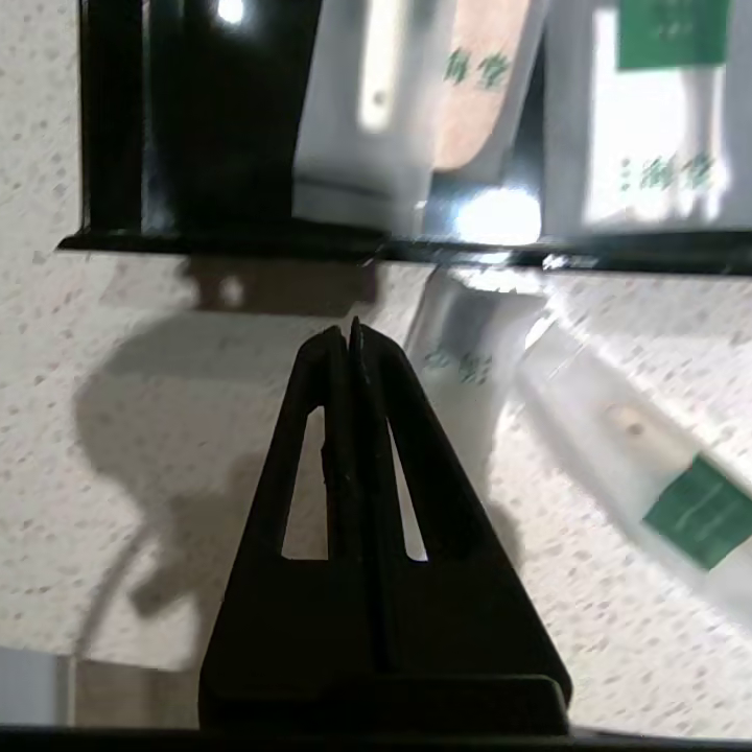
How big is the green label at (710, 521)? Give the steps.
Real size ≈ 2.8 cm
Edge pixels: (669, 486), (738, 544)
Size in the image = √((738 - 669)² + (544 - 486)²) = 90 px
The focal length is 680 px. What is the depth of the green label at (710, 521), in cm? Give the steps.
Depth = focal length · real size / size in the image = 680 · 2.8 / 90 = 21.2 cm
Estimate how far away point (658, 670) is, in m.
0.230
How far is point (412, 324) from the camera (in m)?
0.223
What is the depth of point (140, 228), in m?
0.221
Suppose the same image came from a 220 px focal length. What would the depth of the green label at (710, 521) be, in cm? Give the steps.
Depth = focal length · real size / size in the image = 220 · 2.8 / 90 = 6.8 cm
